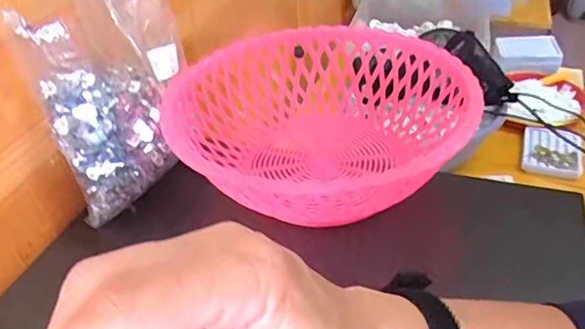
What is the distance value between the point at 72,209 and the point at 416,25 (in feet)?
3.49

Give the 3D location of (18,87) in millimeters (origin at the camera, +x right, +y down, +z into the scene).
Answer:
(-248, -69, 473)

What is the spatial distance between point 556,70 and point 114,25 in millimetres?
1093

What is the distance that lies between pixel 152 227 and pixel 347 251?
218 millimetres

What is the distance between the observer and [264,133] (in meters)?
0.63

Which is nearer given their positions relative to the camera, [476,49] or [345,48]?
[345,48]

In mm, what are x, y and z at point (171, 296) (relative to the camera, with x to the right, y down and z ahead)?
(-34, 37, 144)

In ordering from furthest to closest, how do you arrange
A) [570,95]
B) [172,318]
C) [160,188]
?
1. [570,95]
2. [160,188]
3. [172,318]

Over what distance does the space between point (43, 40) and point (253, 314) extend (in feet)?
1.22

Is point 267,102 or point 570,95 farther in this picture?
point 570,95

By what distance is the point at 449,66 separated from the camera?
54.3 centimetres

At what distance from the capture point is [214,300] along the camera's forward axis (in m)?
0.15

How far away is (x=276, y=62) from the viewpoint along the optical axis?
0.64 meters

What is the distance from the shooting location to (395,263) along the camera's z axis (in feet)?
1.64

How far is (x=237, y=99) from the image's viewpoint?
0.62m

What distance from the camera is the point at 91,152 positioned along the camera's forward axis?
50.0 centimetres

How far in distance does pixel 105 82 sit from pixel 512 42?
1.11 meters

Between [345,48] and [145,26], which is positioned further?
[345,48]

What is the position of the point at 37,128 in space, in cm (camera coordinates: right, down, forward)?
(-24.7, -3.5, 50.4)

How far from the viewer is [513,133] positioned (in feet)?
3.40

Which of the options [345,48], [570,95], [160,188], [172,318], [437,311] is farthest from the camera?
[570,95]

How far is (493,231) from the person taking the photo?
1.656ft

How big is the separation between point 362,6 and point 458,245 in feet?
3.18
